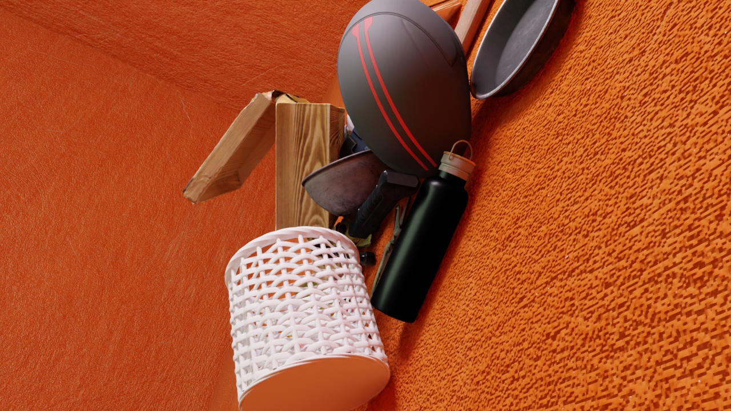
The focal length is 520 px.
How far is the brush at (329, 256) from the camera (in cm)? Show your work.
Opposite edges: (301, 286), (359, 264)
Real size parallel to the image plane: about 12.1 cm
Size in pixels = sqrt((359 - 301)^2 + (286 - 264)^2) = 62 px
Depth = focal length * real size / size in pixels = 520 * 12.1 / 62 = 101.5 cm
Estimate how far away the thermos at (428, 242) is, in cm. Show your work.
Opposite edges: (468, 141), (389, 316)
Real size parallel to the image plane: about 23.8 cm
Size in pixels = sqrt((468 - 389)^2 + (316 - 141)^2) = 192 px
Depth = focal length * real size / size in pixels = 520 * 23.8 / 192 = 64.5 cm
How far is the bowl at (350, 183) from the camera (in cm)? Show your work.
Opposite edges: (371, 151), (319, 206)
Real size parallel to the image plane: about 11.4 cm
Size in pixels = sqrt((371 - 319)^2 + (206 - 151)^2) = 76 px
Depth = focal length * real size / size in pixels = 520 * 11.4 / 76 = 78.0 cm
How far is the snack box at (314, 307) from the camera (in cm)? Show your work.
Opposite edges: (289, 299), (352, 299)
Real size parallel to the image plane: about 12.6 cm
Size in pixels = 352 - 289 = 63 px
Depth = focal length * real size / size in pixels = 520 * 12.6 / 63 = 104.0 cm
